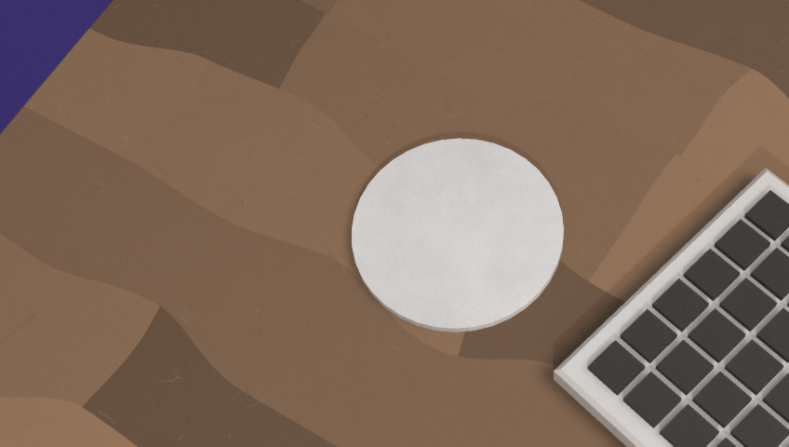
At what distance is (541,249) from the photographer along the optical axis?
0.556 m

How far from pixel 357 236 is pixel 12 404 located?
0.164 m

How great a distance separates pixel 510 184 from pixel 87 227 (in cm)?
19.3

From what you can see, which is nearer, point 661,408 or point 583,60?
point 661,408

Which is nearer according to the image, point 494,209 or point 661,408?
point 661,408

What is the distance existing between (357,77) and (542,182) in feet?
0.345

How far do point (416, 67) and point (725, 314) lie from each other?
18.7 centimetres

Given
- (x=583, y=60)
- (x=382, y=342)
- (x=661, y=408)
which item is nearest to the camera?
(x=661, y=408)

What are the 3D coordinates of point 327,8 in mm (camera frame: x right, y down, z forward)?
(-33, -105, 631)

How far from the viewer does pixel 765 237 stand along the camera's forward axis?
537 millimetres

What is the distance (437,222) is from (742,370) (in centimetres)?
14.4

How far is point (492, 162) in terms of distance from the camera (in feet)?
1.895

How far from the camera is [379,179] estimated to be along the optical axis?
0.580 m

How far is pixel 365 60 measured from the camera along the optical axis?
615 mm

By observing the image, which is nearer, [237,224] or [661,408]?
[661,408]

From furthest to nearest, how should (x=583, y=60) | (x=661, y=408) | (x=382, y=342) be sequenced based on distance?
1. (x=583, y=60)
2. (x=382, y=342)
3. (x=661, y=408)

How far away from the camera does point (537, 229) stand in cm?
56.0

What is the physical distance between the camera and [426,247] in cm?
56.2

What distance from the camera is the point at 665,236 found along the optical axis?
1.827 feet

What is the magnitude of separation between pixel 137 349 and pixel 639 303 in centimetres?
21.5

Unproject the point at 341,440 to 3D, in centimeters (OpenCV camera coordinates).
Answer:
(-2.2, 8.9, 53.0)

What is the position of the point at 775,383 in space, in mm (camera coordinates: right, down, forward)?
(150, 63, 508)

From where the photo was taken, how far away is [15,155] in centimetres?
61.1
